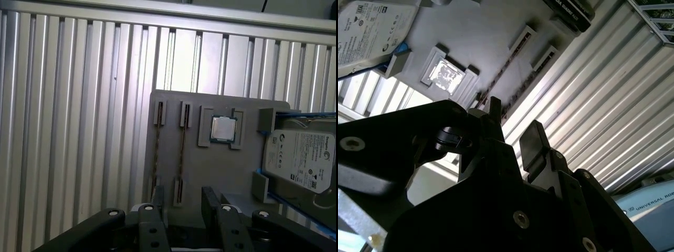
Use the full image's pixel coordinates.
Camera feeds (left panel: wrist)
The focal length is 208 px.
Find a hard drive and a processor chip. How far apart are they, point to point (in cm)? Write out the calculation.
Hard drive: at (299, 157), depth ≈ 22.5 cm
Processor chip: at (224, 129), depth ≈ 28.9 cm
Offset in the image plane ≈ 7.2 cm
Depth offset = 28.9 - 22.5 = 6.4 cm
Distance = √(offset in the image plane² + depth offset²) = √(7.2² + 6.4²) = 9.6 cm
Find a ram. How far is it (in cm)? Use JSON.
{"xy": [181, 153], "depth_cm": 29.9}
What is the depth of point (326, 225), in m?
0.187
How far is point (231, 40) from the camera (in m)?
0.303
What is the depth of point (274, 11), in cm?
30.8
